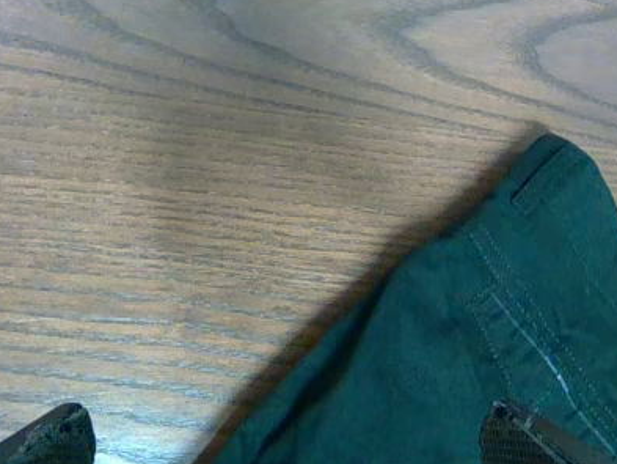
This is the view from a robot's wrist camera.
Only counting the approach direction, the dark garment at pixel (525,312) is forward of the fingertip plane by 17.1 centimetres.
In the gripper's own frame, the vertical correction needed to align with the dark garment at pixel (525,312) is 8.5 centimetres down.
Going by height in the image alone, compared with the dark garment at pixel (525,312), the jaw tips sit lower.
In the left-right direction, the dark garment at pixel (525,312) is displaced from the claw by 13.3 centimetres right.
